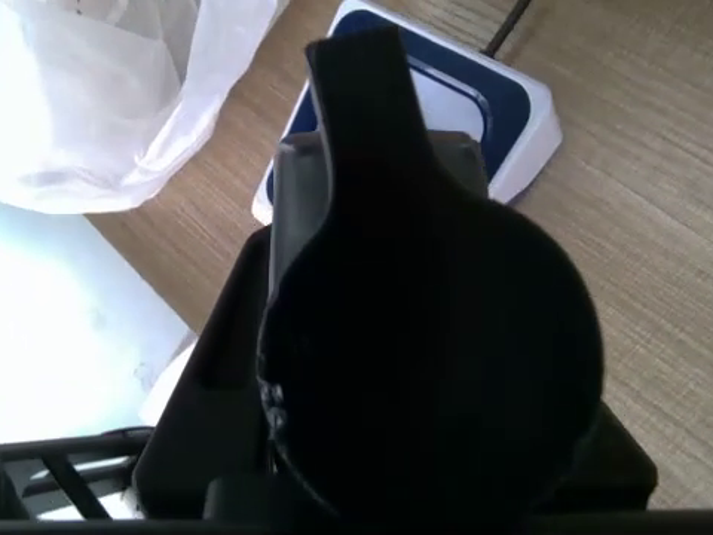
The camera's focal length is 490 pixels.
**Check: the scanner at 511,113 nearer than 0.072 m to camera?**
No.

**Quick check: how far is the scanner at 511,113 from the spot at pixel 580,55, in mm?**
77 mm.

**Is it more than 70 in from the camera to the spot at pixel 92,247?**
No.

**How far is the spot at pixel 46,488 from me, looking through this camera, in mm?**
427 mm.

